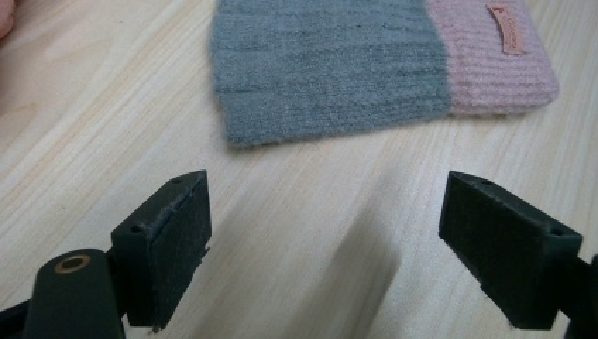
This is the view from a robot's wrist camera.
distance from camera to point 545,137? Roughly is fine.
15 centimeters from the camera.
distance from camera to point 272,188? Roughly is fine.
12 centimeters from the camera.
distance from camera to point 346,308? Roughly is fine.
11 centimeters from the camera.
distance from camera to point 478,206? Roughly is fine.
8 centimeters from the camera.
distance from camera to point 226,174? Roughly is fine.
12 centimeters from the camera.
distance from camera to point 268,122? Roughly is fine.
12 centimeters from the camera.
